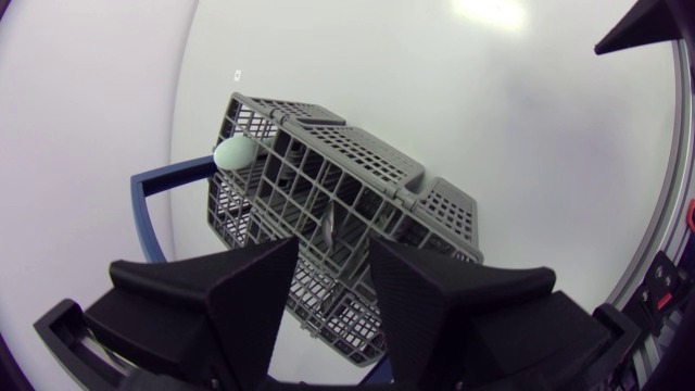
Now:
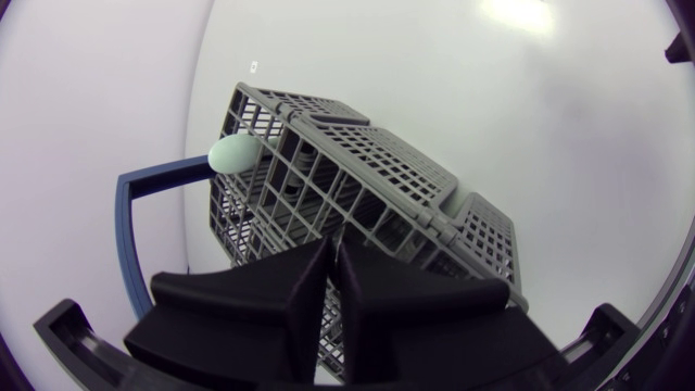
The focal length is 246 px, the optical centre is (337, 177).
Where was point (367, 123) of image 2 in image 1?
[343, 123]
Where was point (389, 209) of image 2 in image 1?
[364, 187]
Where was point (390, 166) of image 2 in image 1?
[364, 157]
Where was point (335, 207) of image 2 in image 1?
[322, 190]
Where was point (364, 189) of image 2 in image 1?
[344, 173]
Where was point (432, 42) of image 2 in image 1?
[399, 50]
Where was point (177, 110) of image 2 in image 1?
[162, 117]
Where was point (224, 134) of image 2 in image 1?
[221, 137]
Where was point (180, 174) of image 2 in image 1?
[184, 174]
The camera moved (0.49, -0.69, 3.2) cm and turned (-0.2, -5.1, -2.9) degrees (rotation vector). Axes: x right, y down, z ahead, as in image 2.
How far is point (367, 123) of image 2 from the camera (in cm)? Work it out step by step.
Match in image 1: (343, 123)
Lens distortion: small
With the camera's turn undone = (343, 123) rotated by (0.2, 5.1, 2.9) degrees = (368, 123)
Shift in x = 368 - 367 = 1 px, too small to triangulate
Depth by eye ≈ 22.6 cm
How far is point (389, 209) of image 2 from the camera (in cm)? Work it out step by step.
Match in image 1: (364, 187)
Lens distortion: small
With the camera's turn undone = (364, 187) rotated by (0.2, 5.1, 2.9) degrees = (386, 188)
Shift in y = 188 - 209 = -21 px
Pixels from centre = 188 - 177 = 11 px
Depth = (focal length · move down - pixels from centre · move ahead) / shift = (246 · (-0.69) - 11 · 3.2) / (-21) = (-169.74 - 35.2) / (-21) = -204.94 / (-21) = 9.8 cm
